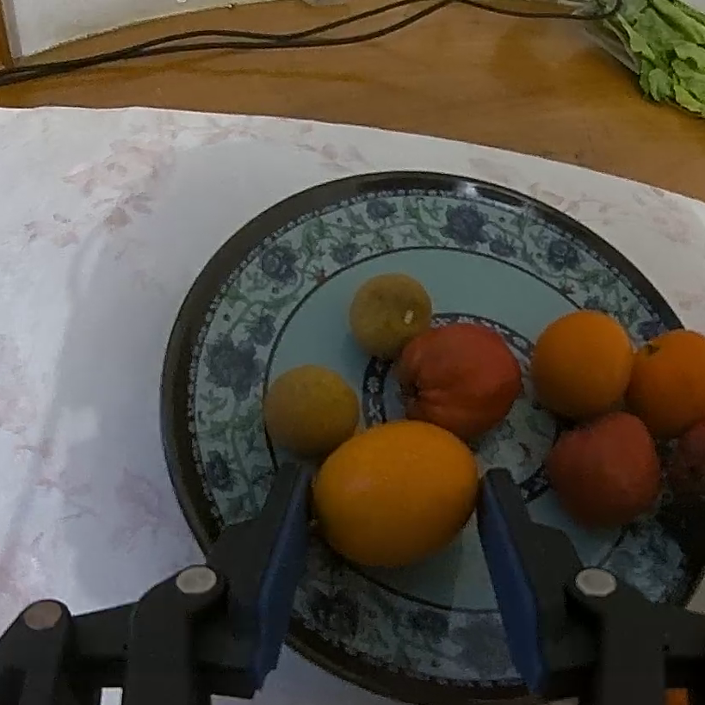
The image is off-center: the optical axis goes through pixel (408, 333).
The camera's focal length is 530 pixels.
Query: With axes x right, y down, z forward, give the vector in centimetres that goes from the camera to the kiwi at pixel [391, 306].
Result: (0.0, -1.1, 14.8)
